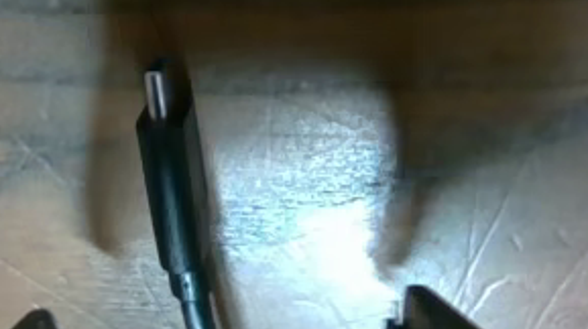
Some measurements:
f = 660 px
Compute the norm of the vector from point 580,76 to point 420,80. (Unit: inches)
0.8 inches.
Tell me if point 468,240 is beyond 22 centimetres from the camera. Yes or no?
No.
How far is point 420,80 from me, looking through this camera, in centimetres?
8.9 centimetres.
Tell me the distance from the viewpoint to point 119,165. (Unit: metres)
0.098 metres.
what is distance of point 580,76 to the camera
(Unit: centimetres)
8.8 centimetres.
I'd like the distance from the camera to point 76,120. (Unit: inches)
3.7 inches.
